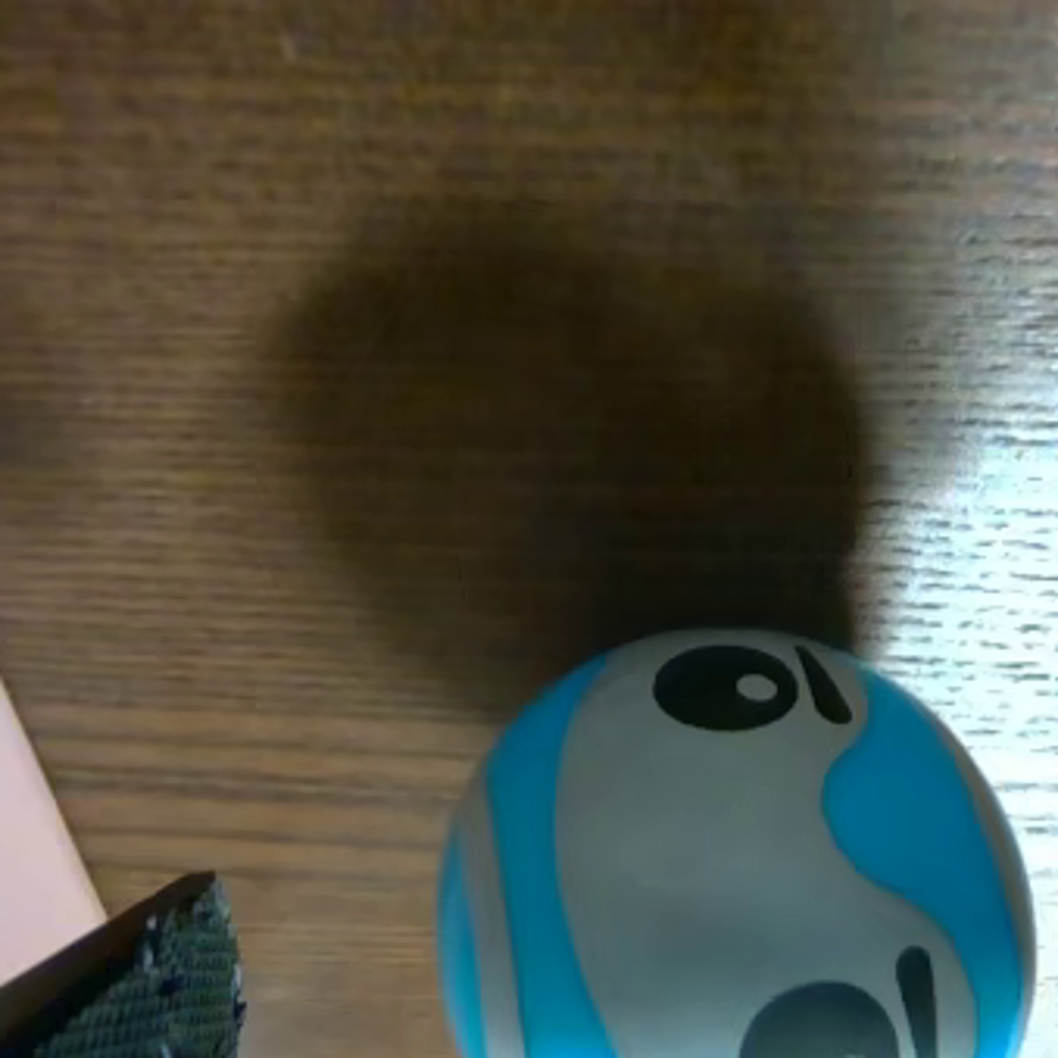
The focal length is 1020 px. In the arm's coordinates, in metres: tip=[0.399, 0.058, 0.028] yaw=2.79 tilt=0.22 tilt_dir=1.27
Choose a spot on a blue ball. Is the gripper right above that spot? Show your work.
Blue ball: at (741, 937)
Spot straight below the gripper: (644, 663)
Error right in the image ~ 0.008 m
Error up in the image ~ 0.016 m (as if seen from straight overhead; perspective puts the point's pixel below the landing spot)
Image right, in the arm's axes = (cos(yaw), sin(yaw)) = (cos(2.79), sin(2.79)) = (-0.939, 0.344)
Image up, in the arm's axes = (-sin(yaw), cos(yaw)) = (-0.344, -0.939)
Move = error right * image right + error up * image up = 0.008 * (-0.939, 0.344) + 0.016 * (-0.344, -0.939) = (-0.013, -0.012) m
New position = tip + move = (0.399, 0.058) + (-0.013, -0.012) = (0.386, 0.046) m
Length of the move = sqrt((-0.013)**2 + (-0.012)**2) = 0.018 m
Lined up (within 0.02 m)? 0.018 < 0.02, so yes
